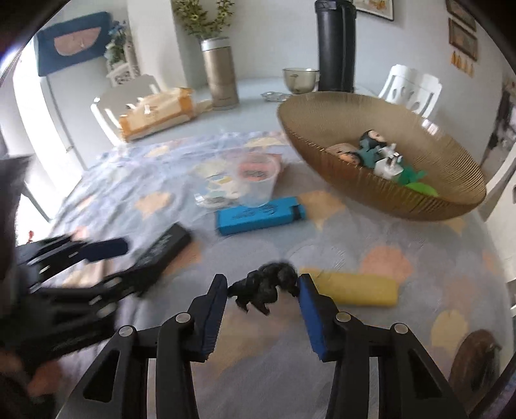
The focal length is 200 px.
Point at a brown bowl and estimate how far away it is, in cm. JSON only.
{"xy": [318, 121], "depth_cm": 25.0}
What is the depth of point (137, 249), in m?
0.18
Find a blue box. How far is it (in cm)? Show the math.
Location: (282, 211)
Endpoints: (216, 223), (303, 207)
Apparent span = sqrt((303 - 216)^2 + (223 - 207)^2) = 88 px
True span ≈ 8.0 cm
Depth = focal length * true span / apparent span = 200 * 8.0 / 88 = 18.2 cm
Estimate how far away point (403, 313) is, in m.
0.12
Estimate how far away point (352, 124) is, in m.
0.26
